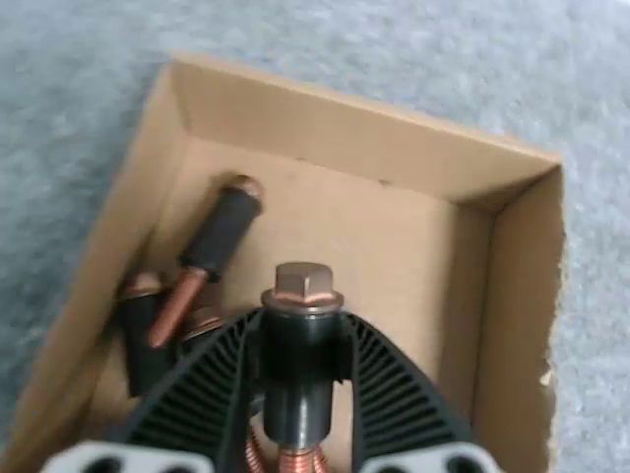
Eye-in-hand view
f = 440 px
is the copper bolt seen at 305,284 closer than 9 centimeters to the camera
no
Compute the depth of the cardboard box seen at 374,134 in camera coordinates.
Around 18.2 centimeters.
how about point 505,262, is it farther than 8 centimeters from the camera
yes
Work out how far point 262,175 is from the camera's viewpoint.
20.5 centimeters, roughly.
